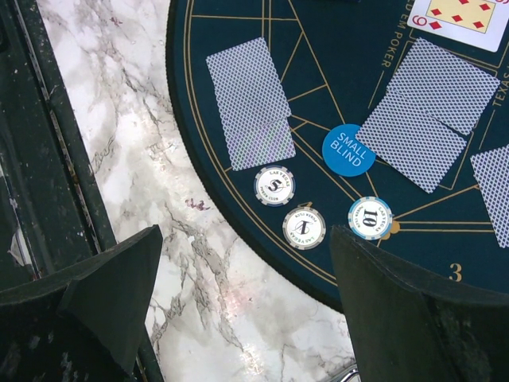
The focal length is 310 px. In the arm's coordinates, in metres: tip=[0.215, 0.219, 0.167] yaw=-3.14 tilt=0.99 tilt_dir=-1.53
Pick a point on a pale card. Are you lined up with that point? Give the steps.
Pale card: pixel (475, 23)
Spot straight below the gripper: (261, 232)
Offset right in the picture ≈ 0.211 m
Offset up in the picture ≈ 0.198 m
Picture right, in the arm's axes = (cos(yaw), sin(yaw)) = (cos(-3.14), sin(-3.14)) = (-1.000, -0.002)
Picture up, in the arm's axes = (-sin(yaw), cos(yaw)) = (0.002, -1.000)
Move = offset right × picture right + offset up × picture up = 0.211 × (-1.000, -0.002) + 0.198 × (0.002, -1.000) = (-0.211, -0.198) m
Goal = tip + move = (0.215, 0.219) + (-0.211, -0.198) = (0.004, 0.021) m
Distance to move = √((-0.211)² + (-0.198)²) = 0.289 m
Lined up (within 0.02 m)? 0.289 ≥ 0.02, so no
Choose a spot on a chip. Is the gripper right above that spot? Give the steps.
Chip: pixel (305, 228)
Spot straight below the gripper: (261, 232)
Offset right in the picture ≈ 0.041 m
Offset up in the picture ≈ 0.003 m
Picture right, in the arm's axes = (cos(yaw), sin(yaw)) = (cos(-3.14), sin(-3.14)) = (-1.000, -0.002)
Picture up, in the arm's axes = (-sin(yaw), cos(yaw)) = (0.002, -1.000)
Move = offset right × picture right + offset up × picture up = 0.041 × (-1.000, -0.002) + 0.003 × (0.002, -1.000) = (-0.041, -0.003) m
Goal = tip + move = (0.215, 0.219) + (-0.041, -0.003) = (0.174, 0.216) m
Distance to move = √((-0.041)² + (-0.003)²) = 0.041 m
Lined up (within 0.02 m)? 0.041 ≥ 0.02, so no
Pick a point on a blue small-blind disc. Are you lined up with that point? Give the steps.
Blue small-blind disc: pixel (347, 157)
Spot straight below the gripper: (261, 232)
Offset right in the picture ≈ 0.082 m
Offset up in the picture ≈ 0.069 m
Picture right, in the arm's axes = (cos(yaw), sin(yaw)) = (cos(-3.14), sin(-3.14)) = (-1.000, -0.002)
Picture up, in the arm's axes = (-sin(yaw), cos(yaw)) = (0.002, -1.000)
Move = offset right × picture right + offset up × picture up = 0.082 × (-1.000, -0.002) + 0.069 × (0.002, -1.000) = (-0.082, -0.069) m
Goal = tip + move = (0.215, 0.219) + (-0.082, -0.069) = (0.133, 0.150) m
Distance to move = √((-0.082)² + (-0.069)²) = 0.107 m
Lined up (within 0.02 m)? 0.107 ≥ 0.02, so no
